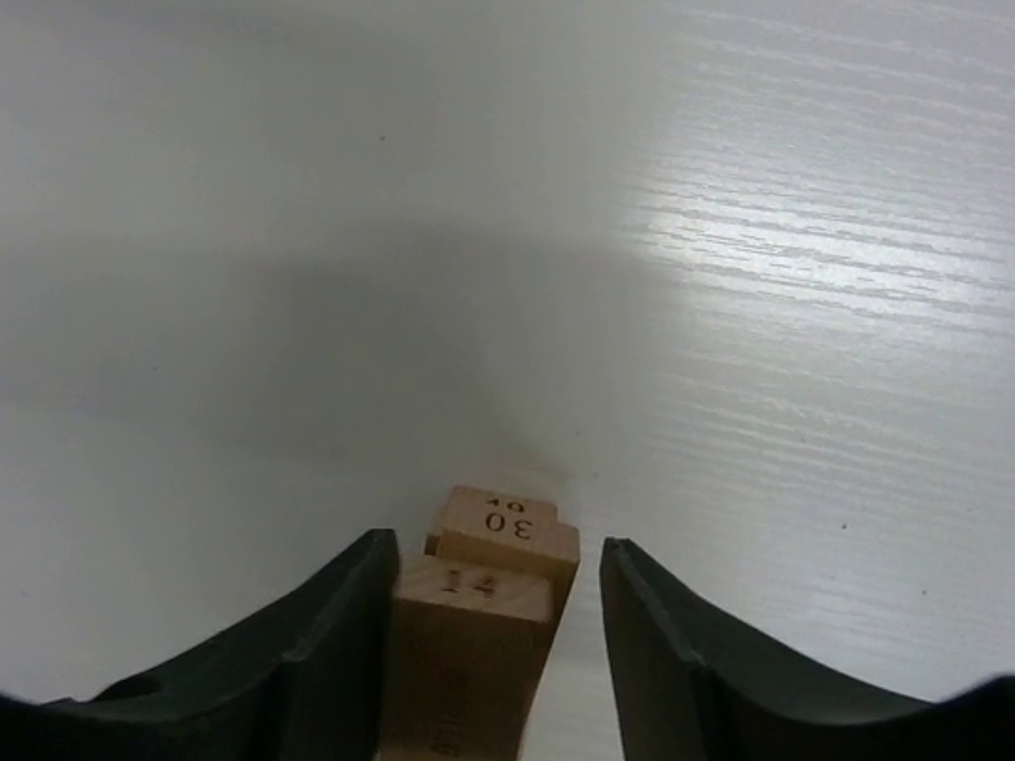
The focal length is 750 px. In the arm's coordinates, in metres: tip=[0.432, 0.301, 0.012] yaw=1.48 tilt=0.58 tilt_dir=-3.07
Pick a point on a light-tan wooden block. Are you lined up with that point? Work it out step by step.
Light-tan wooden block: pixel (469, 622)
Where the gripper would land: (493, 555)
Gap right in the image ≈ 0.000 m
Gap up in the image ≈ 0.004 m
Image right, in the arm's axes = (cos(yaw), sin(yaw)) = (cos(1.48), sin(1.48)) = (0.091, 0.996)
Image up, in the arm's axes = (-sin(yaw), cos(yaw)) = (-0.996, 0.091)
Move = gap right × image right + gap up × image up = 0.000 × (0.091, 0.996) + 0.004 × (-0.996, 0.091) = (-0.004, 0.000) m
New position = tip + move = (0.432, 0.301) + (-0.004, 0.000) = (0.428, 0.301) m
Distance to move = √((-0.004)² + 0.000²) = 0.004 m
Lined up (within 0.02 m)? 0.004 < 0.02, so yes
